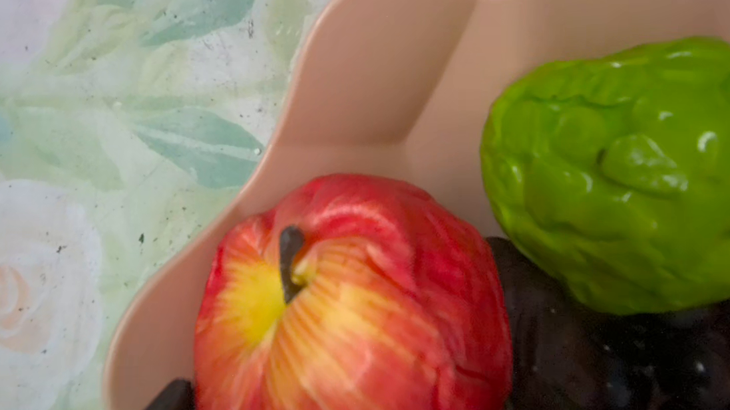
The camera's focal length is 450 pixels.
Left of the end effector or right of it, where's the bowl located at (415, 50)?
A: right
B: left
=> A
In the wrist camera image, what side-to-side and up-down translation aligns the tool tip with the red apple located at (353, 332)?
A: 0.000 metres left and 0.027 metres down
B: 0.000 metres left and 0.027 metres up
=> B
How far is the bowl located at (415, 50) beyond where the jaws currently end, along the gripper axis?
A: 0.065 metres
B: 0.014 metres
C: 0.030 metres
D: 0.141 metres
=> A
Is the gripper going to be short of the bumpy green fruit located at (637, 149) even after moving 0.055 metres in the direction it points?
A: Yes
B: No
=> B
Before grasping the bumpy green fruit located at (637, 149), does the gripper need to go left?
A: No
B: Yes
=> A
wrist camera vertical offset from the tool axis to the bumpy green fruit located at (637, 149)
A: 0.044 metres up
B: 0.044 metres down
=> A
